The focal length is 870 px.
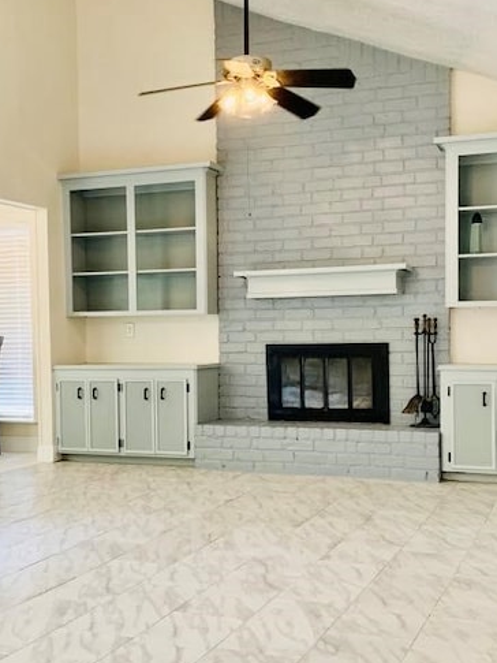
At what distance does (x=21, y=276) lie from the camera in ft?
27.9

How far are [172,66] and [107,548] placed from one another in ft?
15.4

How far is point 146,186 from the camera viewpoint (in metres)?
7.52

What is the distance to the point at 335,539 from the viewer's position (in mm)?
4532

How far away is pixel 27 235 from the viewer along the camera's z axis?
27.9ft

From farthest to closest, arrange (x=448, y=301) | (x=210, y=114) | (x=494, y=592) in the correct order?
(x=448, y=301), (x=210, y=114), (x=494, y=592)

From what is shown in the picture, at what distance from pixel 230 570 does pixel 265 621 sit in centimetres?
71

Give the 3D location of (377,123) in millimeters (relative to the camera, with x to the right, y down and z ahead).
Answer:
(998, -1608, 6958)

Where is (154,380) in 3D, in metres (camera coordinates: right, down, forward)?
(-0.76, 0.40, 7.01)

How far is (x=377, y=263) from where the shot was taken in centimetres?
693

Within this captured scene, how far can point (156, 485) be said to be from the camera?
6167 millimetres

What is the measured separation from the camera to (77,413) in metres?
7.29

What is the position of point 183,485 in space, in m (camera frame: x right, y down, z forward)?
(-0.46, 1.10, 6.15)

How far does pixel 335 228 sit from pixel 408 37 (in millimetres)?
1594

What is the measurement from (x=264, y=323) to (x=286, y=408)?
729 millimetres

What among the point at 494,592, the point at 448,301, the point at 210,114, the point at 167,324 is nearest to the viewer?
the point at 494,592

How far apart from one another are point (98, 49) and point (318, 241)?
266 cm

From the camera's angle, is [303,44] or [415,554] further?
[303,44]

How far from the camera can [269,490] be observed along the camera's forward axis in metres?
5.97

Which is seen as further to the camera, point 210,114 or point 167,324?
point 167,324

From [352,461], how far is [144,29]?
4.12 m

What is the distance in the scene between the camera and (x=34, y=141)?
23.7 feet
